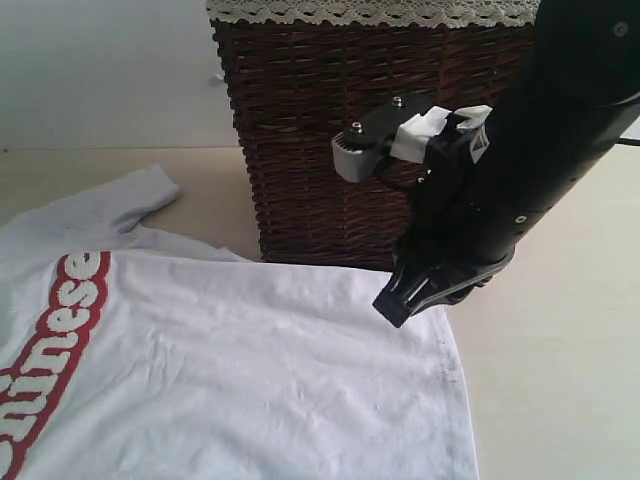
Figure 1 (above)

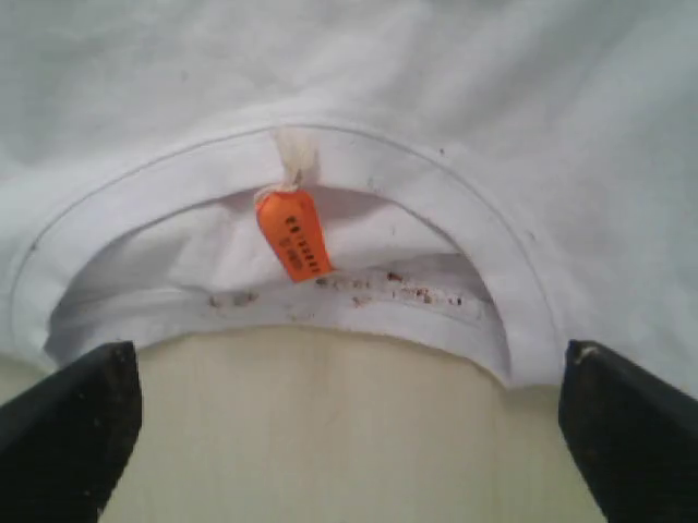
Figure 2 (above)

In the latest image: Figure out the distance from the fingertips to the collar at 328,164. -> 9.3 centimeters
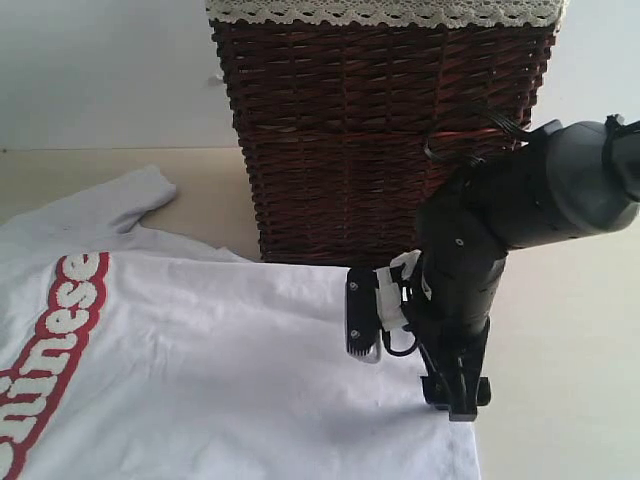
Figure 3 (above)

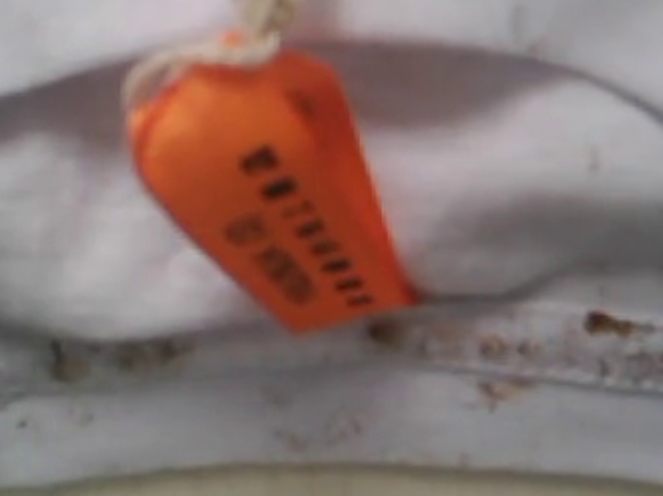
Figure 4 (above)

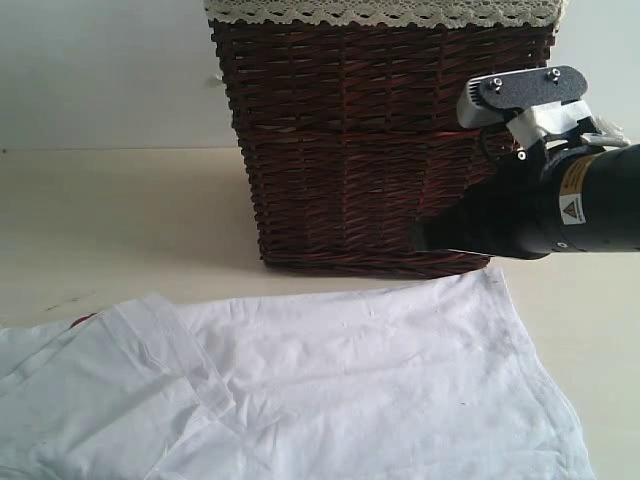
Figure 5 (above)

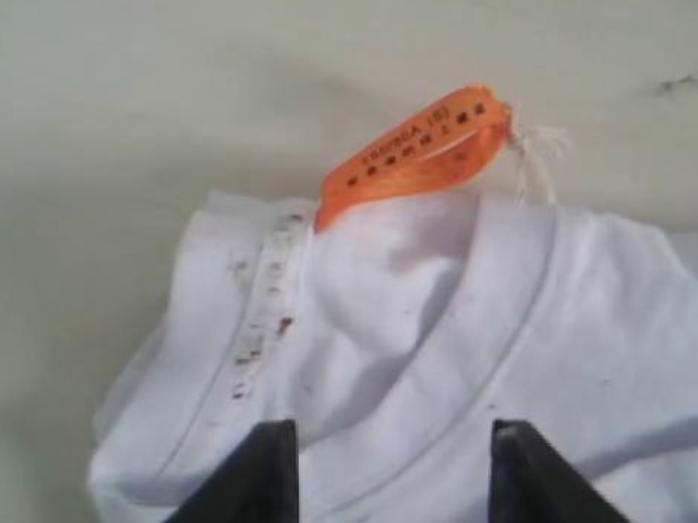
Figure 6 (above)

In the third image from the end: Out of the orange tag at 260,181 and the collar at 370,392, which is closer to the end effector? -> the collar
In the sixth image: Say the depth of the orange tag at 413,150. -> 15.2 centimeters
